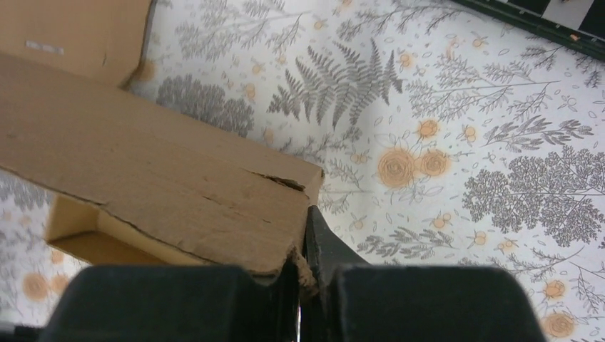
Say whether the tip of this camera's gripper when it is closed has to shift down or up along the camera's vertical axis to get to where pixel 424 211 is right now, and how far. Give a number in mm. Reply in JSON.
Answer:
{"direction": "down", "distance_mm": 24}

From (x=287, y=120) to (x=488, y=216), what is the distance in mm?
251

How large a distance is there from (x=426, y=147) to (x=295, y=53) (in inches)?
7.30

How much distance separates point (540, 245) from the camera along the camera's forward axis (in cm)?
33.2

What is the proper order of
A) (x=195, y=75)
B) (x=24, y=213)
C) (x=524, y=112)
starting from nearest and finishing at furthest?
(x=524, y=112), (x=195, y=75), (x=24, y=213)

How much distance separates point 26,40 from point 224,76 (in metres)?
0.281

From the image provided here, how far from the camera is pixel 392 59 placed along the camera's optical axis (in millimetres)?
347

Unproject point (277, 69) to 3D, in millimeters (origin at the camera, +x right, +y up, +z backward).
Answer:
(-33, 124, -364)

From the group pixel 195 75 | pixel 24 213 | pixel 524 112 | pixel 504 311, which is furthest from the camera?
pixel 24 213

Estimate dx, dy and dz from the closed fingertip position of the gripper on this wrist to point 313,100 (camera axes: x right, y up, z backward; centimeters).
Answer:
(1.0, 10.5, -21.1)

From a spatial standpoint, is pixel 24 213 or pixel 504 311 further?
pixel 24 213

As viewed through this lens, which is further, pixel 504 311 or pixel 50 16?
pixel 50 16

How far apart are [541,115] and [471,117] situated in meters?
0.071

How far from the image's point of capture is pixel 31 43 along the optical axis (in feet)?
1.331

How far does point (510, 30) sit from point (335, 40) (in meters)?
0.188

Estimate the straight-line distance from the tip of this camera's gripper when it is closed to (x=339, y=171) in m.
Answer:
0.214

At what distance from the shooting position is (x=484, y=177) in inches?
13.29

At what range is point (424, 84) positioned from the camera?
34.3 cm

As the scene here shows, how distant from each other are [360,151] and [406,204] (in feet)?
0.261

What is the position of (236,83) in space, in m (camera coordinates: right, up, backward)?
(-0.083, 0.110, -0.372)

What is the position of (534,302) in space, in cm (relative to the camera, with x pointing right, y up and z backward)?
(25.0, -14.0, -33.4)

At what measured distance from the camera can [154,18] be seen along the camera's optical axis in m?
0.382

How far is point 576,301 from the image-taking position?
1.079 feet

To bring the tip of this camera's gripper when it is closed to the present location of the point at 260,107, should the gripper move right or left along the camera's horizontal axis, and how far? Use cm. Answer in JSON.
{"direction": "left", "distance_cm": 5.3}

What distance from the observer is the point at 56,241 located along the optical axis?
0.983 feet

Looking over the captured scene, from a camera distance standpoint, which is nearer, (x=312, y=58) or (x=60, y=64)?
(x=312, y=58)

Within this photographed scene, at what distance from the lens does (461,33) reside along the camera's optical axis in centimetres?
33.6
